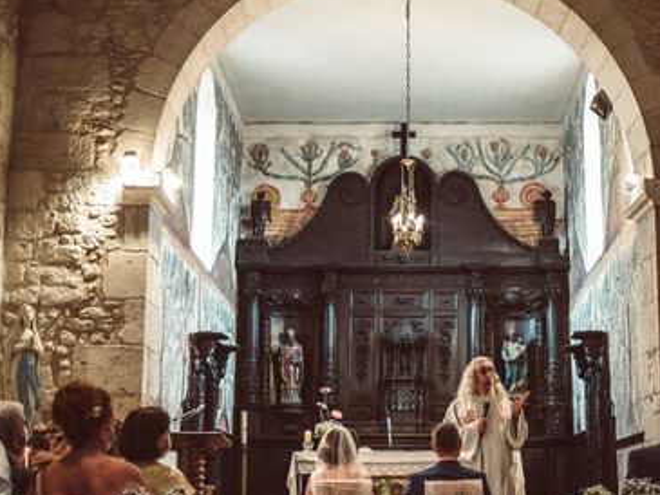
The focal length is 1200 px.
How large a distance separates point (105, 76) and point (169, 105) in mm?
588

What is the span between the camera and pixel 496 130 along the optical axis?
18.4 metres

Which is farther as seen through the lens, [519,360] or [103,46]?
[519,360]

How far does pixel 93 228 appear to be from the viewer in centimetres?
1034

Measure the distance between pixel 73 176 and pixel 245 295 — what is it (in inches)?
289

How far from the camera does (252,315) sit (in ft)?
57.3

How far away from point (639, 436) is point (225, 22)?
544cm

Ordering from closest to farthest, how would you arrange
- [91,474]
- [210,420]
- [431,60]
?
[91,474]
[210,420]
[431,60]

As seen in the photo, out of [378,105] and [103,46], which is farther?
[378,105]

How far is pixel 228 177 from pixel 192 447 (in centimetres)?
691

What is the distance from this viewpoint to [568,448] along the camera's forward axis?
630 inches

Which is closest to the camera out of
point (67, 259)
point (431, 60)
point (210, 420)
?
point (67, 259)

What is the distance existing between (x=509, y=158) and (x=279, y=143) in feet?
11.6

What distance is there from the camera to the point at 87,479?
4.75 metres

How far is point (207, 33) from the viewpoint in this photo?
418 inches

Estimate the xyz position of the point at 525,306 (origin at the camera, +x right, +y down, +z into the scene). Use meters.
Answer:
(2.83, 0.86, 17.31)

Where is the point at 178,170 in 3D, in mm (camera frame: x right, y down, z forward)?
(-1667, -848, 13438)

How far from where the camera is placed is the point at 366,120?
1842 cm

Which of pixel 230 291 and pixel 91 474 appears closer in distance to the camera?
pixel 91 474

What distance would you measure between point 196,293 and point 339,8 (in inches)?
149

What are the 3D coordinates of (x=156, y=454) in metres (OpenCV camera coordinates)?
(-0.80, 0.95, 5.63)

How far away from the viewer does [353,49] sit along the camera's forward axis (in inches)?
619

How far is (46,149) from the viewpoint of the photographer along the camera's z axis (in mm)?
10481
